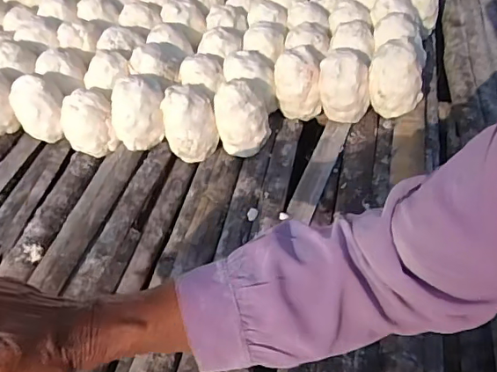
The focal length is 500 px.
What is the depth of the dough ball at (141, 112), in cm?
77.1
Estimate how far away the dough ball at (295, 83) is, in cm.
82.5
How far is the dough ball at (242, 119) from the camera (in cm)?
77.7
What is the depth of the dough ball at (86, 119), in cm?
77.7
